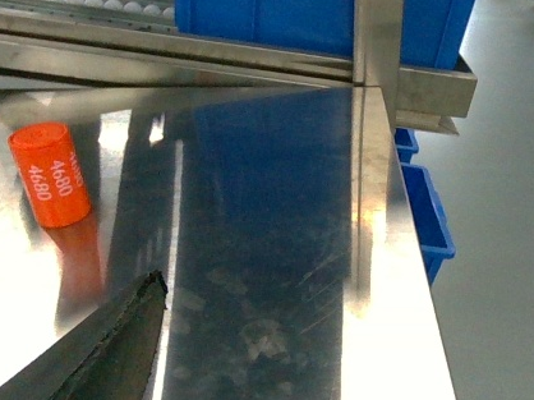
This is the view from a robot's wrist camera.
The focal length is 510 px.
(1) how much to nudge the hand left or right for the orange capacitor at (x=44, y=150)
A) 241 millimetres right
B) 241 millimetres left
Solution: B
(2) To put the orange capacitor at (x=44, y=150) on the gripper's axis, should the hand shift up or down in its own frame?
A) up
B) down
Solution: B
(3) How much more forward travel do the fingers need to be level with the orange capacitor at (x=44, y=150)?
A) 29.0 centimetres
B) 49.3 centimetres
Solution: A
